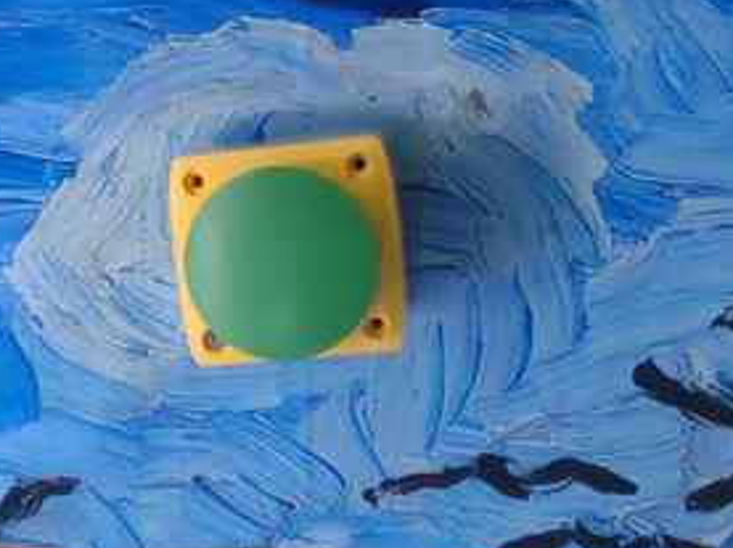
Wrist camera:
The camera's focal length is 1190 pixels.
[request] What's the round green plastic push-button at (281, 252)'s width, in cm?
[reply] 6 centimetres.
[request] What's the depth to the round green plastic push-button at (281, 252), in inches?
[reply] 14 inches.
